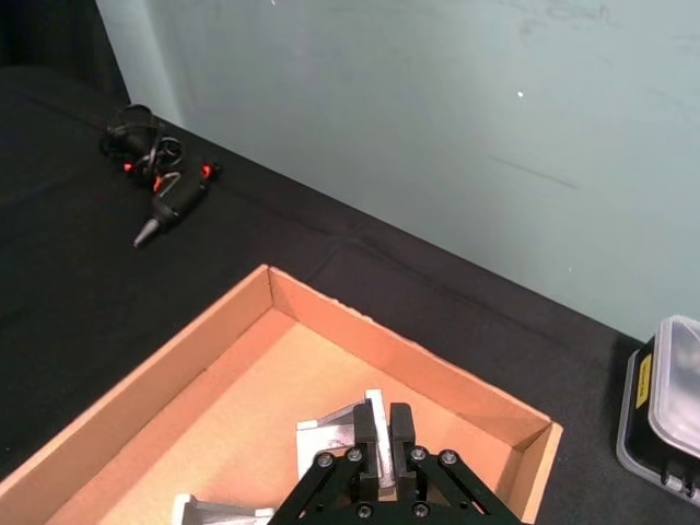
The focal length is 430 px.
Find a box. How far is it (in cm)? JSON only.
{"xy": [660, 426], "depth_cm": 21.6}
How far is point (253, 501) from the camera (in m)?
0.220
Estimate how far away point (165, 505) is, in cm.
21.6
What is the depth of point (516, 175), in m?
0.577
